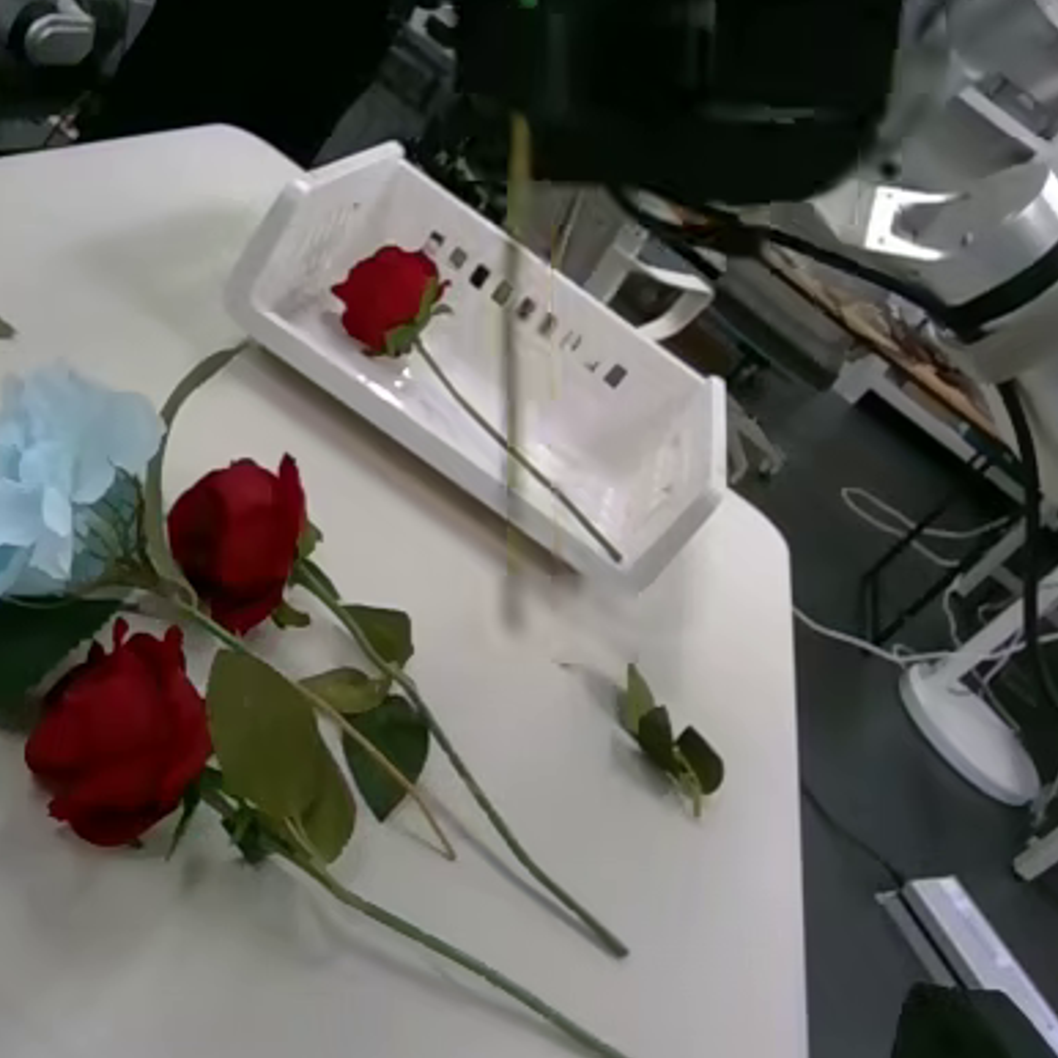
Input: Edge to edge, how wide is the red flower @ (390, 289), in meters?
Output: 0.086 m
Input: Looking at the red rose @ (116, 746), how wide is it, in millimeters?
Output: About 70 mm across.
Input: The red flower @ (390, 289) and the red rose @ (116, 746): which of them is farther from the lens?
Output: Looks like the red flower.
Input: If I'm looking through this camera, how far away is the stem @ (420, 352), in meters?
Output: 0.927 m from the camera.
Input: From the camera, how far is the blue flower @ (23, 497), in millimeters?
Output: Maybe 404 mm.
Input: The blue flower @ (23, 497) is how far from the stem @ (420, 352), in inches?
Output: It comes to 22.0 in.
